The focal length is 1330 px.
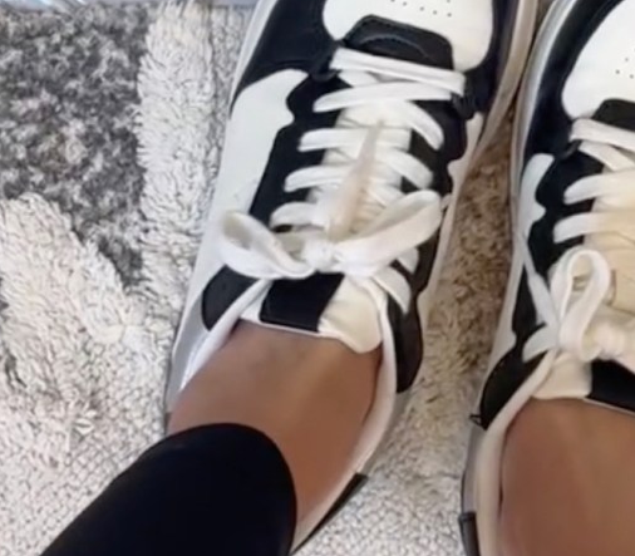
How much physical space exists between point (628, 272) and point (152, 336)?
0.94 feet

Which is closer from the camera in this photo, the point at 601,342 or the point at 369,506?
the point at 601,342

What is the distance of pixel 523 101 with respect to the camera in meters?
0.79

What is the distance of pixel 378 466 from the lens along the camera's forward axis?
81 centimetres

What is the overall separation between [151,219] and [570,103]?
0.26m

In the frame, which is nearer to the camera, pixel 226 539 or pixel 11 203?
pixel 226 539

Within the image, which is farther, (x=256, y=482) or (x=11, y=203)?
(x=11, y=203)

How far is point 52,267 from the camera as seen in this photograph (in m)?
0.81

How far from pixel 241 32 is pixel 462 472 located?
0.97 feet

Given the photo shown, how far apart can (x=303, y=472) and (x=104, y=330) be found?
204 millimetres

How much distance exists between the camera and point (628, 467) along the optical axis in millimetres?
680

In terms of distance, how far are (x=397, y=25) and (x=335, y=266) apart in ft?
0.53

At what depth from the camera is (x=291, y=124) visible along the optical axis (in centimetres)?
77

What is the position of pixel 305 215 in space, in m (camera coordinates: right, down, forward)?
(-0.01, -0.04, 0.74)

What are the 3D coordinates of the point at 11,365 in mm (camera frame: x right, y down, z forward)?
(-187, 54, 825)

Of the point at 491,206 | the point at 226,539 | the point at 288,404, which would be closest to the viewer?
the point at 226,539

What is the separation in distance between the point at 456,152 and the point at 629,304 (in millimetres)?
131

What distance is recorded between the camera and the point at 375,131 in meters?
0.76

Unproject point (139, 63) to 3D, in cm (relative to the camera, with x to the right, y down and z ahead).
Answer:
(-11, -13, 80)

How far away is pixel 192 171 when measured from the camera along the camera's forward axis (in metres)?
0.81

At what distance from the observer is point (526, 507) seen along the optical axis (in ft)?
2.22

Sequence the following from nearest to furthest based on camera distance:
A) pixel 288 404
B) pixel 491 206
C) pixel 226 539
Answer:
pixel 226 539
pixel 288 404
pixel 491 206

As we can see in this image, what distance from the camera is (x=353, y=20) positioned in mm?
781
